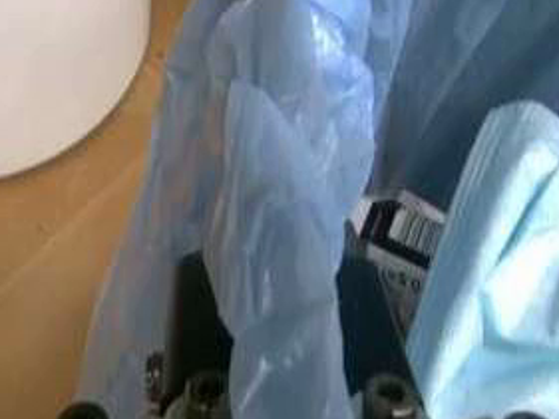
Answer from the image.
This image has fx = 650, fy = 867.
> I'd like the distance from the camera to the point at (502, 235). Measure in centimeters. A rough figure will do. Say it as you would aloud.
eighteen centimetres
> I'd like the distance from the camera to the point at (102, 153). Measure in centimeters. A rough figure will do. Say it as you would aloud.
fifty-seven centimetres
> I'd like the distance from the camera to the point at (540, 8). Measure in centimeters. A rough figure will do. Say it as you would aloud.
twenty-one centimetres
